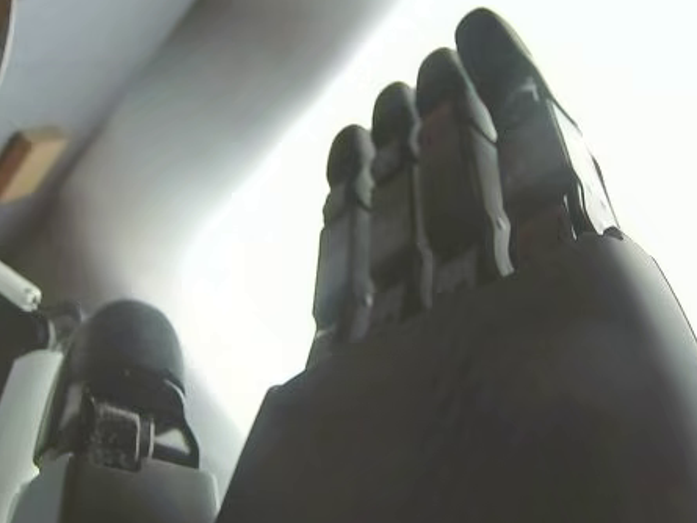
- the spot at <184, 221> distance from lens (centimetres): 44.3
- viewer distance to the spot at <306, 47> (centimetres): 36.7
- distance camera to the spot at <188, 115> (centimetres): 40.5
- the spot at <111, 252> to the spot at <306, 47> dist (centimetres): 25.5
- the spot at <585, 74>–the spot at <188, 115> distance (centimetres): 29.2
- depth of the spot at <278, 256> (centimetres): 43.9
